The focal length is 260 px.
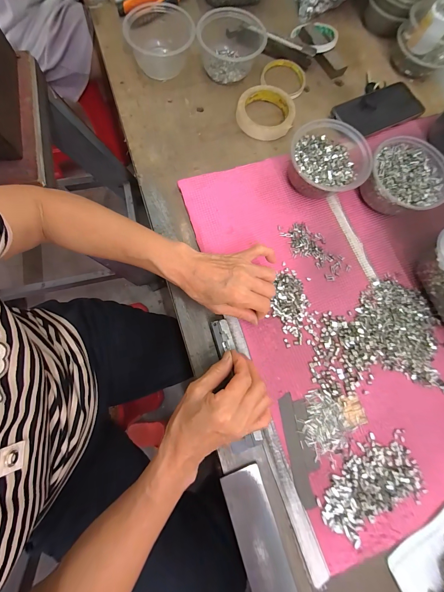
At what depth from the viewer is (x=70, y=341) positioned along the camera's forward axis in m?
0.42

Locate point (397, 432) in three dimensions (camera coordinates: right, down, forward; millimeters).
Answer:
(219, 165, 387)

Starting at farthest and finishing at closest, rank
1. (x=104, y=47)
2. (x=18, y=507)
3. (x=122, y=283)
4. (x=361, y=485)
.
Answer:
(x=122, y=283) > (x=104, y=47) > (x=361, y=485) > (x=18, y=507)

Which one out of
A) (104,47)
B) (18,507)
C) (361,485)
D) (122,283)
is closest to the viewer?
(18,507)

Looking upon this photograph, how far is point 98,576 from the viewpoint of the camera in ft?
0.90

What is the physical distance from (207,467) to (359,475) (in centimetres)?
45.8

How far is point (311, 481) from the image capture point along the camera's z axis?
1.191ft

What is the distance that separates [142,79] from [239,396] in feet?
1.73

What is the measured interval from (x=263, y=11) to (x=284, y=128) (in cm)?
30.7

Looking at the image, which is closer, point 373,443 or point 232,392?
point 232,392

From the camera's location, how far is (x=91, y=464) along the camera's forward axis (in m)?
0.48

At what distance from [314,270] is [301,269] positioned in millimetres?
20

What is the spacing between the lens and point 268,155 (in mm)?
418

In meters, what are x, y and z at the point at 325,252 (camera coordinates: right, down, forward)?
(0.151, -0.074, 0.404)

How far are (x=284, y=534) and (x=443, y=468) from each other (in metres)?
0.21

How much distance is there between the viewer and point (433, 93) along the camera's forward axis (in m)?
0.49

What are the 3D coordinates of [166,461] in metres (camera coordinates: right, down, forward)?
(-0.061, 0.164, 0.289)

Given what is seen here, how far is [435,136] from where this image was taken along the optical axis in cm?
45.4

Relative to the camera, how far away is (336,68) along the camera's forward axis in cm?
45.5

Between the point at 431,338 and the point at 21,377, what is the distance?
0.51 meters

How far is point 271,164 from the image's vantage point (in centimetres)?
41.2

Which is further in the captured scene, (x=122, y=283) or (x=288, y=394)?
(x=122, y=283)
